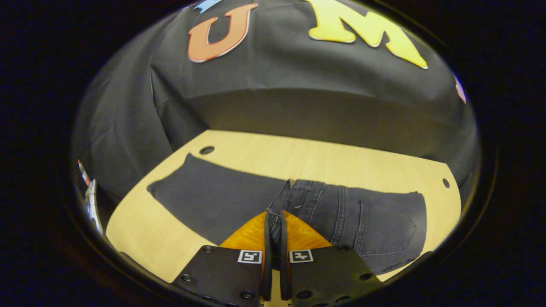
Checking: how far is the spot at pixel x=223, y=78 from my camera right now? 41 centimetres, roughly.
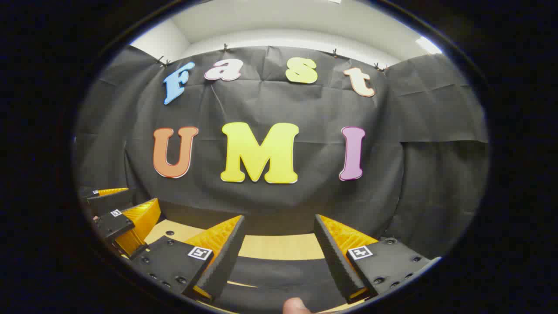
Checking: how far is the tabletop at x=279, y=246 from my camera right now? 54 centimetres, roughly.
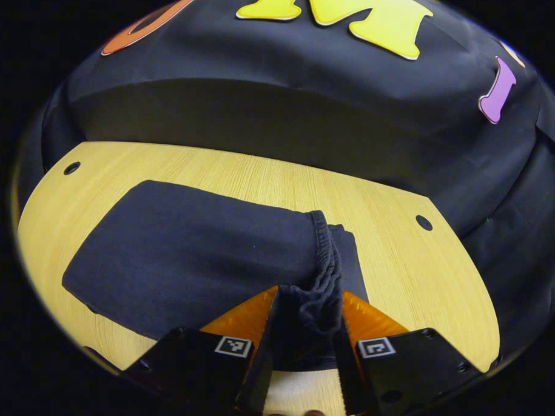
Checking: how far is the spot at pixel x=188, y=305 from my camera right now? 16 centimetres, roughly.
